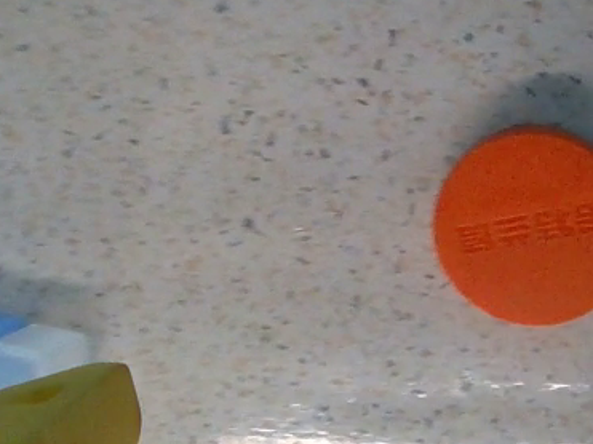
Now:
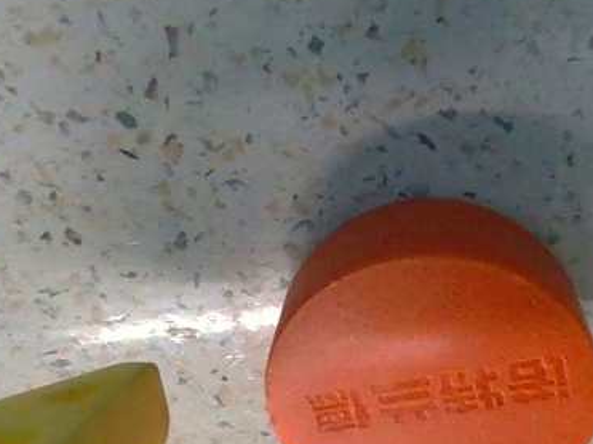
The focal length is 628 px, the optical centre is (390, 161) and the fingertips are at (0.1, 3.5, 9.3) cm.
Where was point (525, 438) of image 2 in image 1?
[585, 259]
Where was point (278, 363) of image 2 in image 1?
[442, 206]
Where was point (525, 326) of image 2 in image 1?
[584, 179]
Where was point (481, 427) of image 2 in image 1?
[558, 250]
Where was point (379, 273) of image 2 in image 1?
[501, 145]
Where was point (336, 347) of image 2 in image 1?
[475, 194]
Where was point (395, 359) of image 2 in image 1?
[508, 202]
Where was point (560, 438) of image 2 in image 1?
out of view
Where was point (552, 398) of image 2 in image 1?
out of view
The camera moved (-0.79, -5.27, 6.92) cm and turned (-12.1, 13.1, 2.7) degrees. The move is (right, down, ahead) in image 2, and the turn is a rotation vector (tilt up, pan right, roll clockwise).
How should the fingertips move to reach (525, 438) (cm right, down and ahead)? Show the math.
Same point in image 1: (585, 259)
Lens distortion: small
With the camera's turn undone = (585, 259) rotated by (12.1, -13.1, -2.7) degrees = (435, 118)
Parallax in y = 118 - 438 = -320 px
Pixels from centre = 118 - 161 = -43 px
Depth = (focal length * move down - pixels from centre * move ahead) / parallax = (628 * (-5.27) - (-43) * 6.92) / (-320) = (-3309.56 - (-297.56)) / (-320) = -3012 / (-320) = 9.4 cm
Right of the camera = (x - centre x) * depth / focal length = (525 - 390) * 9.4 / 628 = 2.0 cm
Down from the camera = (y - centre y) * depth / focal length = (438 - 161) * 9.4 / 628 = 4.1 cm
From the fingertips = (right, down, depth) - fingertips = (2.0, 4.1, 9.4) - (0.1, 3.5, 9.3) = (1.9, 0.6, 0.1) cm
Between the fingers? yes
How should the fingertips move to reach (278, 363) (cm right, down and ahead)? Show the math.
Same point in image 1: (442, 206)
Lens distortion: small
With the camera's turn undone = (442, 206) rotated by (12.1, -13.1, -2.7) degrees = (296, 73)
Parallax in y = 73 - 363 = -290 px
Pixels from centre = 73 - 161 = -88 px
Depth = (focal length * move down - pixels from centre * move ahead) / parallax = (628 * (-5.27) - (-88) * 6.92) / (-290) = (-3309.56 - (-608.96)) / (-290) = -2700.6 / (-290) = 9.3 cm
Right of the camera = (x - centre x) * depth / focal length = (278 - 390) * 9.3 / 628 = -1.7 cm
Down from the camera = (y - centre y) * depth / focal length = (363 - 161) * 9.3 / 628 = 3.0 cm
From the fingertips = (right, down, depth) - fingertips = (-1.7, 3.0, 9.3) - (0.1, 3.5, 9.3) = (-1.8, -0.5, 0.0) cm
Between the fingers? yes
